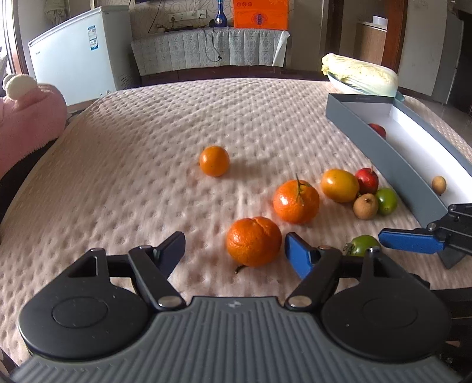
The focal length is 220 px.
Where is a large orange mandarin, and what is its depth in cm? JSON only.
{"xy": [253, 239], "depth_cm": 14.5}
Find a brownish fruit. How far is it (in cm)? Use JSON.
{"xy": [366, 205], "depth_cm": 17.7}
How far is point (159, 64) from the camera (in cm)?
152.5
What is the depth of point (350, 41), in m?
2.616
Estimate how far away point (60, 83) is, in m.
1.255
